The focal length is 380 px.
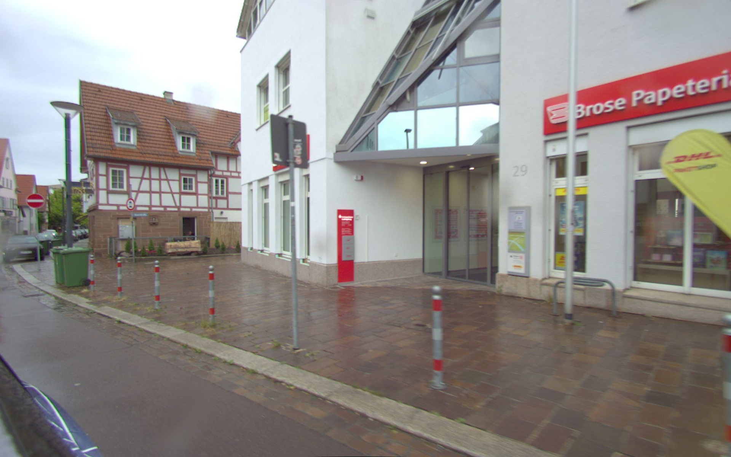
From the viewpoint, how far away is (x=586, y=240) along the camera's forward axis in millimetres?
7379

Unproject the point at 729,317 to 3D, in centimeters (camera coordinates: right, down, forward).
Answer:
(506, 120, 520)

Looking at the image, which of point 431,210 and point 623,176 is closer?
point 623,176

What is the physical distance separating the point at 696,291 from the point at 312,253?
769cm

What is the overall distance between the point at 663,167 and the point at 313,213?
721 cm

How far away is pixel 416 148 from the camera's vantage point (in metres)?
8.76

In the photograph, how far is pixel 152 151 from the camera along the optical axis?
23311mm

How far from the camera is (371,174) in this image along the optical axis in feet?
32.8

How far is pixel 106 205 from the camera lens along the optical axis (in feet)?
71.1

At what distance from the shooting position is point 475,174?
39.8 ft

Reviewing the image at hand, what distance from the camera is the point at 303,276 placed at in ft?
34.7

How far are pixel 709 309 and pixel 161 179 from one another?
83.4 ft

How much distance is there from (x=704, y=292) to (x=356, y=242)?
263 inches

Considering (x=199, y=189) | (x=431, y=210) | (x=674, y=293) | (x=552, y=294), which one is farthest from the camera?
(x=199, y=189)

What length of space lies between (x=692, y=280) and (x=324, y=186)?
23.6ft

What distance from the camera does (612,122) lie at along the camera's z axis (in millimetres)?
6302

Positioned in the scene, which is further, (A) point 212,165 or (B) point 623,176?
(A) point 212,165

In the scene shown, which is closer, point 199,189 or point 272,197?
point 272,197

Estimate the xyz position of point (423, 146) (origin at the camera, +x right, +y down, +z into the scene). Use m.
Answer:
(1.45, -1.81, 8.69)

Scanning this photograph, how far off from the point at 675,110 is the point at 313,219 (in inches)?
294

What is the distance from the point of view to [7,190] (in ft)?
186

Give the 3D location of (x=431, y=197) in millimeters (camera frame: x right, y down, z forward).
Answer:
(2112, -845, 11165)

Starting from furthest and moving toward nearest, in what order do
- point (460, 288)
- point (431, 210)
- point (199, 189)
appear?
1. point (199, 189)
2. point (431, 210)
3. point (460, 288)
